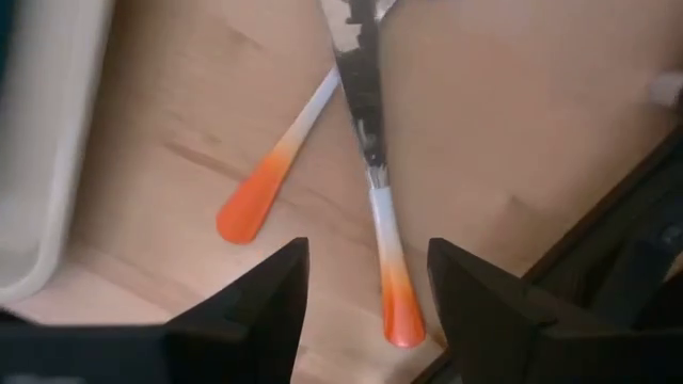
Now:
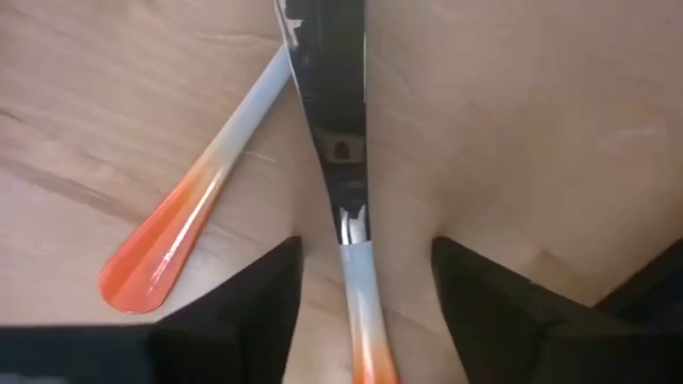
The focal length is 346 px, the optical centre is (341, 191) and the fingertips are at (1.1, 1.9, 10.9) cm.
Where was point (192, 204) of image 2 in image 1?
[276, 167]
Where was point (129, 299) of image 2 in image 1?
[233, 233]
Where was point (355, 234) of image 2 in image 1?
[378, 180]
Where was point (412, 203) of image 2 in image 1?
[419, 169]
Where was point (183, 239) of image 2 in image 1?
[269, 190]
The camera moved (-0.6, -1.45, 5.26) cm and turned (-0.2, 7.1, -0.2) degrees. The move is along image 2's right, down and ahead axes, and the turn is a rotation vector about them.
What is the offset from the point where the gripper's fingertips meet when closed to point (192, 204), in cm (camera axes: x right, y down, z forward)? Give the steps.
Match in image 1: (276, 167)
Lens distortion: small
Without the rotation = (276, 167) rotated by (0.2, -7.1, 0.2) degrees = (230, 165)
Parallax in y = 165 - 204 = -39 px
Pixels from centre = 165 - 191 = -26 px
Depth = (focal length · move down - pixels from centre · move ahead) / parallax = (346 · (-1.45) - (-26) · 5.26) / (-39) = (-501.7 - (-136.76)) / (-39) = -364.94 / (-39) = 9.4 cm
Right of the camera = (x - centre x) · depth / focal length = (192 - 341) · 9.4 / 346 = -4.0 cm
Down from the camera = (y - centre y) · depth / focal length = (204 - 191) · 9.4 / 346 = 0.4 cm
Offset = (right, down, depth) - fingertips = (-4.0, 0.4, 9.4) - (1.1, 1.9, 10.9) = (-5.1, -1.5, -1.5) cm
If I closed now, would that point be between the fingertips? no
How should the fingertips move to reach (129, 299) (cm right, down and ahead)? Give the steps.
Match in image 1: (233, 233)
Lens distortion: small
Without the rotation = (233, 233) rotated by (0.2, -7.1, 0.2) degrees = (184, 233)
Parallax in y = 233 - 299 = -66 px
Pixels from centre = 233 - 191 = 42 px
Depth = (focal length · move down - pixels from centre · move ahead) / parallax = (346 · (-1.45) - 42 · 5.26) / (-66) = (-501.7 - 220.92) / (-66) = -722.62 / (-66) = 10.9 cm
Right of the camera = (x - centre x) · depth / focal length = (129 - 341) · 10.9 / 346 = -6.7 cm
Down from the camera = (y - centre y) · depth / focal length = (299 - 191) · 10.9 / 346 = 3.4 cm
Offset = (right, down, depth) - fingertips = (-6.7, 3.4, 10.9) - (1.1, 1.9, 10.9) = (-7.8, 1.5, 0.0) cm
If I closed now, would that point be between the fingertips? no
